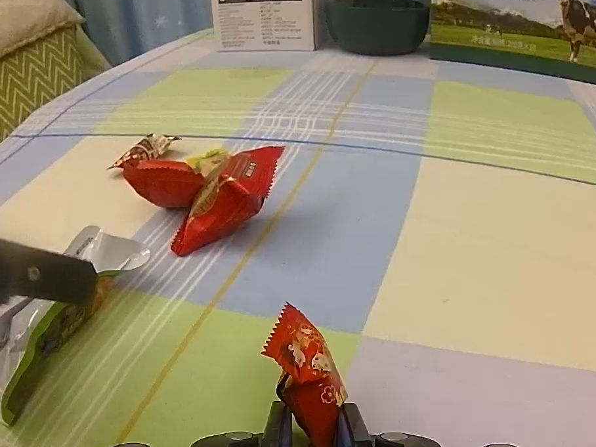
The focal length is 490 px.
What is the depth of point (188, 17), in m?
1.094
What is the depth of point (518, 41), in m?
0.471
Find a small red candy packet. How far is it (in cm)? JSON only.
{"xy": [312, 389], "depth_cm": 13.9}
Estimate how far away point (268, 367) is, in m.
0.200
